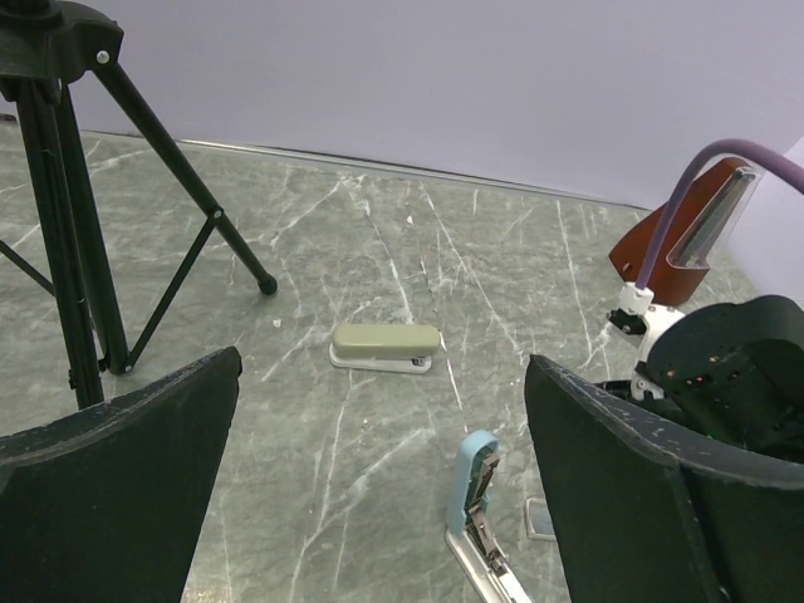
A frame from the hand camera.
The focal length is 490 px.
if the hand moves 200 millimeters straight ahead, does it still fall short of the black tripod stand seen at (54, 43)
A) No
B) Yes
A)
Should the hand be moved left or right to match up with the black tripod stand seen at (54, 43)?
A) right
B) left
B)
